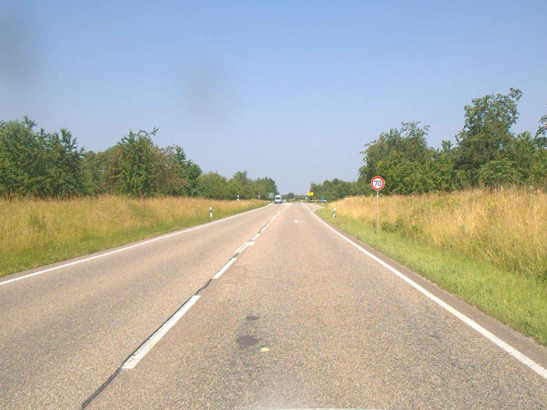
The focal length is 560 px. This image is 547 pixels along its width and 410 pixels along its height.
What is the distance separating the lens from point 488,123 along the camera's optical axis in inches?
2008

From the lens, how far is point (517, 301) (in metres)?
8.09

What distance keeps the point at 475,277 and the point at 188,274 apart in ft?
19.3

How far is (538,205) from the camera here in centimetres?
1413

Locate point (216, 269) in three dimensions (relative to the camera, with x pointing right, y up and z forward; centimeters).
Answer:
(-131, -142, 1310)

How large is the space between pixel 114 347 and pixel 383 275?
6.98 m

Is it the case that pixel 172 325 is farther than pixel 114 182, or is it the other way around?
pixel 114 182

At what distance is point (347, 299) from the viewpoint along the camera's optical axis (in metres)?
8.92

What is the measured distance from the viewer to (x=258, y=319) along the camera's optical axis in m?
7.51

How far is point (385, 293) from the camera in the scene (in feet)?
31.1

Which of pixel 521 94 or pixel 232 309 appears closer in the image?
pixel 232 309

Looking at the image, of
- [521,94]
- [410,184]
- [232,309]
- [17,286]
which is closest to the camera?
[232,309]

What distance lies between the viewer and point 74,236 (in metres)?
19.2

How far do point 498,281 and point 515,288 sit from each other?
2.38 feet

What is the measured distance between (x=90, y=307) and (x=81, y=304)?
26 centimetres

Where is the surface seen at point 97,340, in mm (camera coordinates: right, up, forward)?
(-1979, -1458, 6446)

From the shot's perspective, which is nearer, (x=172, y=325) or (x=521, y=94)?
(x=172, y=325)

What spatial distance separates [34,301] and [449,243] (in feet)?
40.3

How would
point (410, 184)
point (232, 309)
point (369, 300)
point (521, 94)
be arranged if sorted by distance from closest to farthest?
1. point (232, 309)
2. point (369, 300)
3. point (521, 94)
4. point (410, 184)

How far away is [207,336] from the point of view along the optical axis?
21.5 feet

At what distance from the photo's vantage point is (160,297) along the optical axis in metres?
9.39

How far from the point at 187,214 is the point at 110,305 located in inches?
1356

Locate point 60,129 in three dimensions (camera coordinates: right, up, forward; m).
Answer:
(-26.11, 8.85, 70.27)
